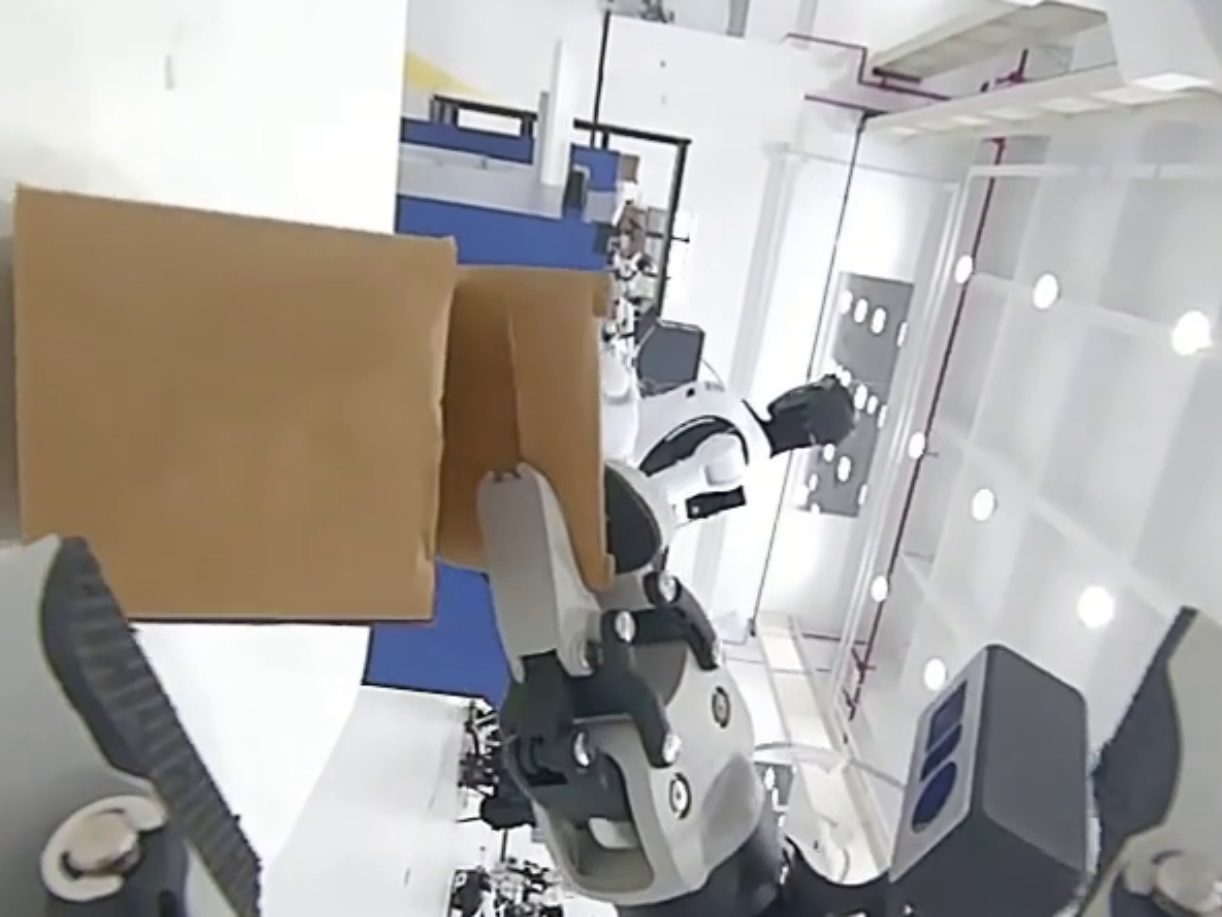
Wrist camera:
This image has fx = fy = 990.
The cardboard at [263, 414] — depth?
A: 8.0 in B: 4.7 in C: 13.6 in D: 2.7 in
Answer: A
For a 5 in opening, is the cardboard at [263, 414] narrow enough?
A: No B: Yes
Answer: B
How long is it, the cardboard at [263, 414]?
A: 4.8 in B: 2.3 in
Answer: A
